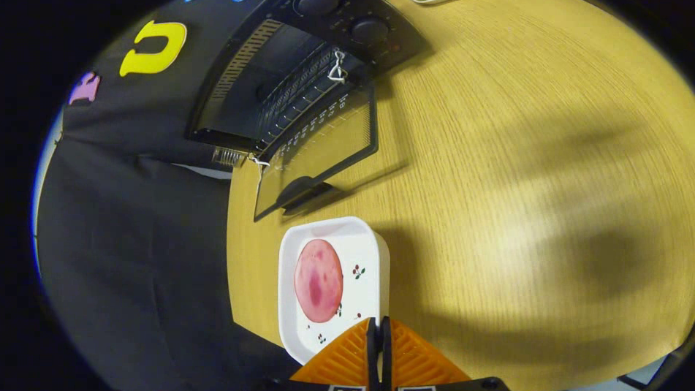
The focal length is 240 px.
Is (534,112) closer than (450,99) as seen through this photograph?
Yes

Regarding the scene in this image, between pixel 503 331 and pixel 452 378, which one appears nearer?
pixel 452 378

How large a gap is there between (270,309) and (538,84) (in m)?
0.521

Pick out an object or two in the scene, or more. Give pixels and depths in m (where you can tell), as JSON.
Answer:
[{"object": "toaster oven", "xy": [291, 74]}, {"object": "white dish", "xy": [368, 245]}, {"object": "worktop", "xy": [533, 176], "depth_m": 0.119}, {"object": "lowered door", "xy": [321, 150]}]

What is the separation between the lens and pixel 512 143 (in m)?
0.134

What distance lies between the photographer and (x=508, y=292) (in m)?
0.113

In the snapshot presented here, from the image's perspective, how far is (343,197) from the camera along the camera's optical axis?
0.266m

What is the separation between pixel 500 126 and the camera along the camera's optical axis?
5.65 inches

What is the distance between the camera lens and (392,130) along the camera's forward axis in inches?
9.06

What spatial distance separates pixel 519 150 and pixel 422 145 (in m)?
0.087

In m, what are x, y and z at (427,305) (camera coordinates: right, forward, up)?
(0.060, 0.157, -0.099)

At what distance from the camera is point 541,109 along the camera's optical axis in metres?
0.117

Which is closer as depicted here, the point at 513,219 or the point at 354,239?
the point at 513,219

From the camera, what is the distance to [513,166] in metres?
0.131

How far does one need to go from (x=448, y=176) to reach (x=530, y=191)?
0.067 metres

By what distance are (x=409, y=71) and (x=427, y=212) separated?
0.194 m

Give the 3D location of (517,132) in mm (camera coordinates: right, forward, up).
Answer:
(119, 132, 58)

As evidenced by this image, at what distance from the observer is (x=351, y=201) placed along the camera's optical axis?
252mm
